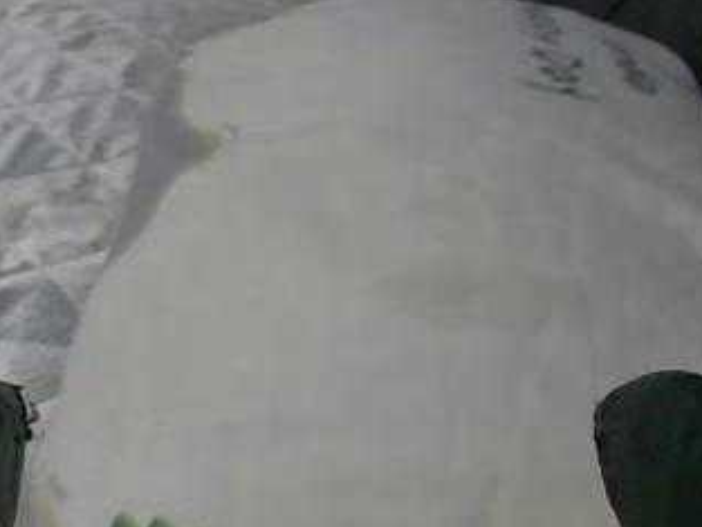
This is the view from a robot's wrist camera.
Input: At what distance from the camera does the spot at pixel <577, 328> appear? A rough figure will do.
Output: Around 25cm.
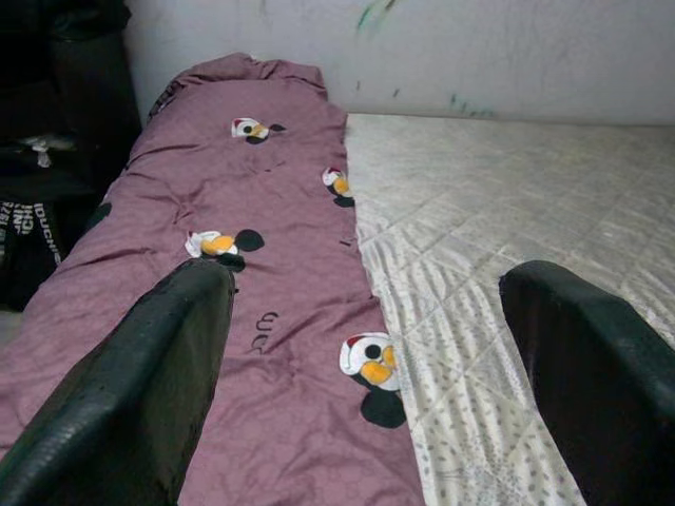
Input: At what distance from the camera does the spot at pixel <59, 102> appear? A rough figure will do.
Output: Around 94cm.
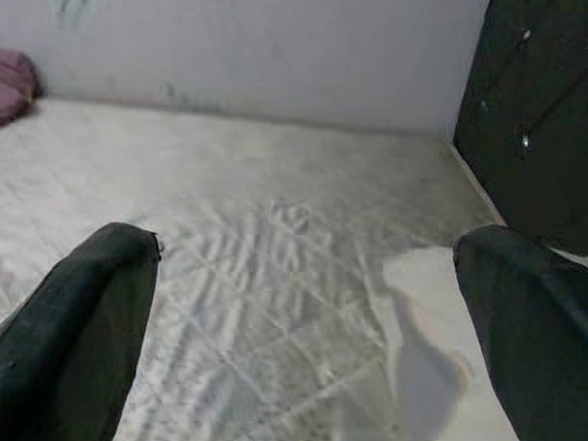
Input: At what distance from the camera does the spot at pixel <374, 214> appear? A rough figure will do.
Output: Around 97cm.
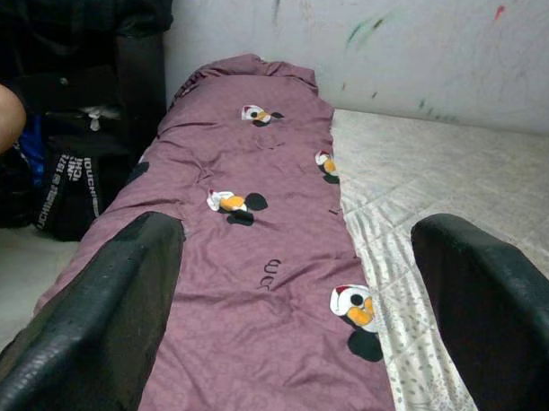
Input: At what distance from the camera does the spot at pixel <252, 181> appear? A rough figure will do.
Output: Around 83cm.
